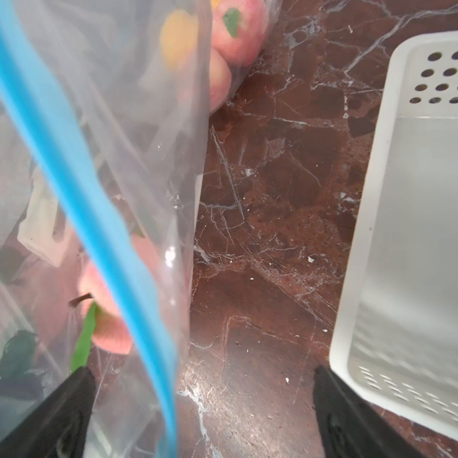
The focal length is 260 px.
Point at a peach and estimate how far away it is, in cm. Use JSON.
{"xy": [238, 16], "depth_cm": 30.0}
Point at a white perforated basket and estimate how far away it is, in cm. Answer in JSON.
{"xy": [455, 337], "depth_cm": 21.2}
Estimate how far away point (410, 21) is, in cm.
28.9
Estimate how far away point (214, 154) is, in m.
0.350
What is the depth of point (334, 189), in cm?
27.8
